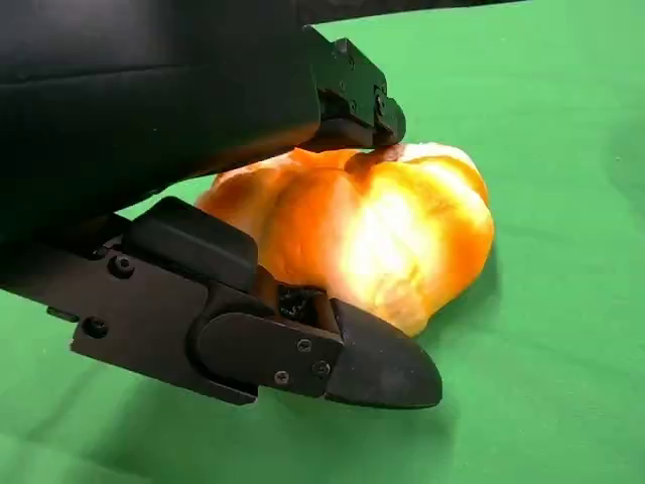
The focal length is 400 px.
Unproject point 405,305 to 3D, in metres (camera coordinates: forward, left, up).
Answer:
(0.112, -0.022, -0.017)

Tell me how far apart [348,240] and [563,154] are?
13.6 cm

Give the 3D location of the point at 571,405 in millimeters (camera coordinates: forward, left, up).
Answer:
(102, -63, -42)

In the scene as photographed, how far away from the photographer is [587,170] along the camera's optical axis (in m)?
0.174

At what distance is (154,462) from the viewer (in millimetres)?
114

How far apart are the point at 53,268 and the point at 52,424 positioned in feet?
0.310

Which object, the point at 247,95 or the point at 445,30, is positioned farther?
the point at 445,30

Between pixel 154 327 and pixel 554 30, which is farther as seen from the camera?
pixel 554 30

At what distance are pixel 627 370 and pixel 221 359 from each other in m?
0.106

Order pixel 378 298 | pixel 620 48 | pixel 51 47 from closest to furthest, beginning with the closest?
1. pixel 51 47
2. pixel 378 298
3. pixel 620 48

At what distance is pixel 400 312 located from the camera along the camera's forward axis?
0.112 metres

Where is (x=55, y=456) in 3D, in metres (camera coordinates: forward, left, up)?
(0.122, 0.084, -0.066)

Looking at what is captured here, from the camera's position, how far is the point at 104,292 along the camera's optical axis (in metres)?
0.072

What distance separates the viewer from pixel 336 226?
0.116 m

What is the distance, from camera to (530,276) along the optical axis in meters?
0.137

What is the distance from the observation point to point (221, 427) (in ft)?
0.387

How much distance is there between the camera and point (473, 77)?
279 mm

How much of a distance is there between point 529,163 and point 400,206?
0.104 m

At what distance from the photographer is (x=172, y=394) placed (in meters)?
0.130

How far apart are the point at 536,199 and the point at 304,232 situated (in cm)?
10.8

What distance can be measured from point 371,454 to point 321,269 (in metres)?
0.051

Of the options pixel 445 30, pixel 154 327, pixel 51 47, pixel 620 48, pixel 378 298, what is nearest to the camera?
pixel 51 47
